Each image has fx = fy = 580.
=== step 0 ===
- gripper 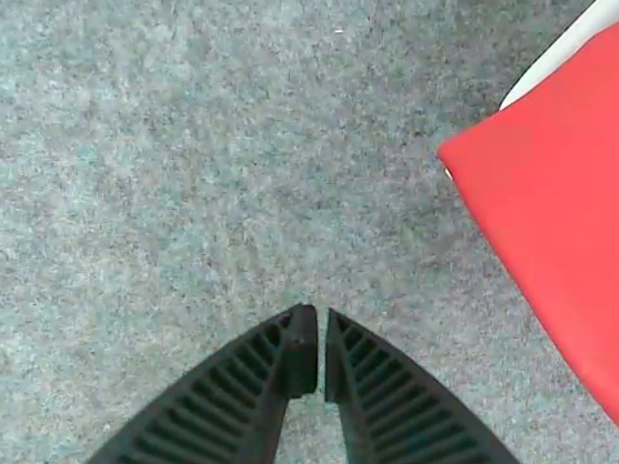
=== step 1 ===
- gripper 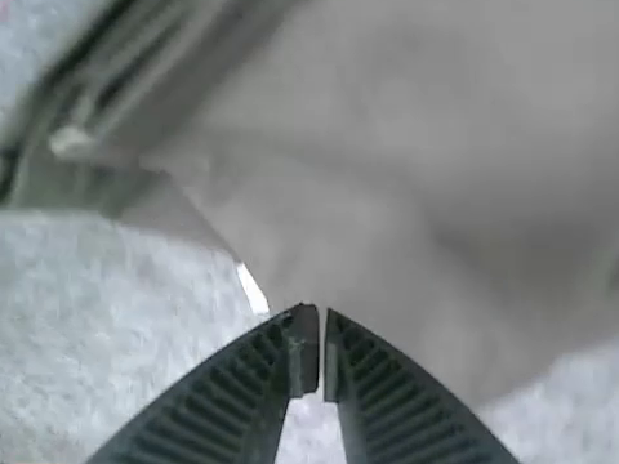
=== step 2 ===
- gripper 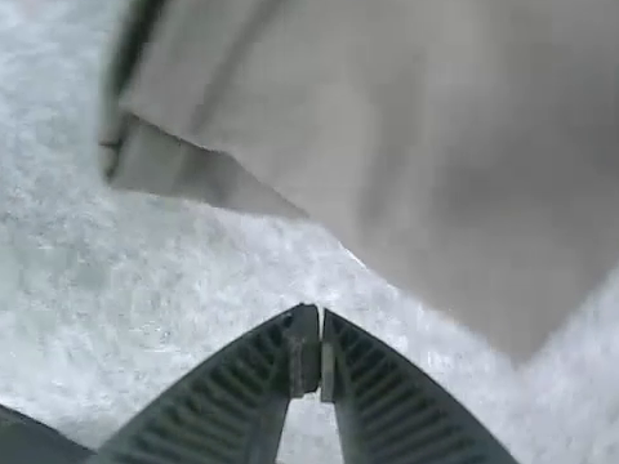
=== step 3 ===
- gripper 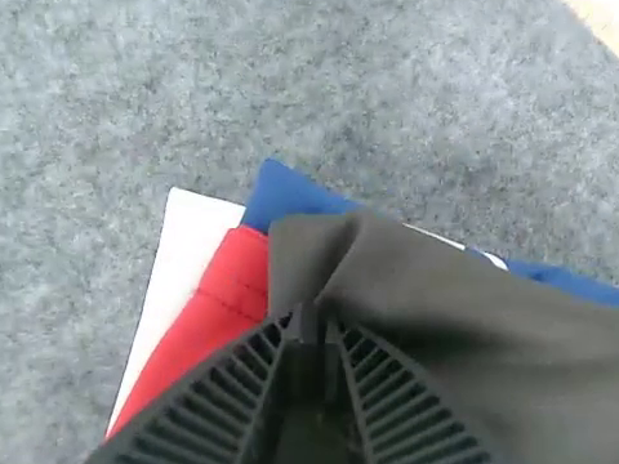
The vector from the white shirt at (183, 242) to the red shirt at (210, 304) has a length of 5 centimeters.
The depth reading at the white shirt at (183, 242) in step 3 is 18 centimeters.
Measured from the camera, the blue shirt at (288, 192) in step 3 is 16 centimeters away.
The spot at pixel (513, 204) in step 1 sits 17 centimeters from the camera.
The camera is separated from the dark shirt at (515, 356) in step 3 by 13 centimeters.
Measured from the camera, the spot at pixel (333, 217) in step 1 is 18 centimeters away.
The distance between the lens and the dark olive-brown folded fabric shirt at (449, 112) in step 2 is 17 centimeters.
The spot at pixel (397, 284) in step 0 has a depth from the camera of 27 centimeters.
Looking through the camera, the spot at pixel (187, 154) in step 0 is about 26 centimeters away.
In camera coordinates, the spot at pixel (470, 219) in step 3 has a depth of 20 centimeters.
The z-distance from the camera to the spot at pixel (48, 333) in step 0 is 27 centimeters.
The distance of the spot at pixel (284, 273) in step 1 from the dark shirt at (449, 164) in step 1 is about 6 centimeters.
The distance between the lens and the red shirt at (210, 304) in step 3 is 14 centimeters.
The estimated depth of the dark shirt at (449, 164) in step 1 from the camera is 17 centimeters.
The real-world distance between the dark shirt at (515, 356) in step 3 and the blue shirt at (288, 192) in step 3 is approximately 7 centimeters.
